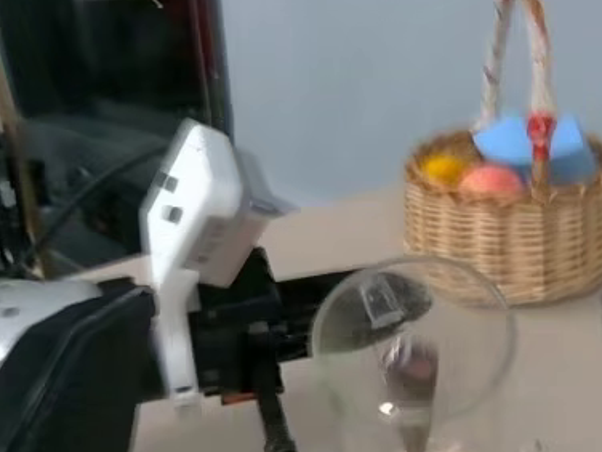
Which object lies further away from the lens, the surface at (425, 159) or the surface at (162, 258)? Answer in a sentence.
I think the surface at (425, 159).
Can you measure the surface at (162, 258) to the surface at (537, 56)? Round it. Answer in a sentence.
My estimate is 0.37 metres.
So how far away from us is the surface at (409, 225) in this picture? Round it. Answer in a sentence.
The surface at (409, 225) sits about 0.58 metres away.
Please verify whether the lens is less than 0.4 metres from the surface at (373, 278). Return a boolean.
true
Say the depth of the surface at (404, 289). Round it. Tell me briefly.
About 0.26 metres from the camera.
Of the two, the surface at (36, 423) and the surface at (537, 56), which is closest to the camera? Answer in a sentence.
The surface at (36, 423) is nearer the lens.
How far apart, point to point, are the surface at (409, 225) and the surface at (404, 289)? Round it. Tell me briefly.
About 0.33 metres, straight-line.
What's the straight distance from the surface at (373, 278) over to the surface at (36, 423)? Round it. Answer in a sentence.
It comes to 0.20 metres.
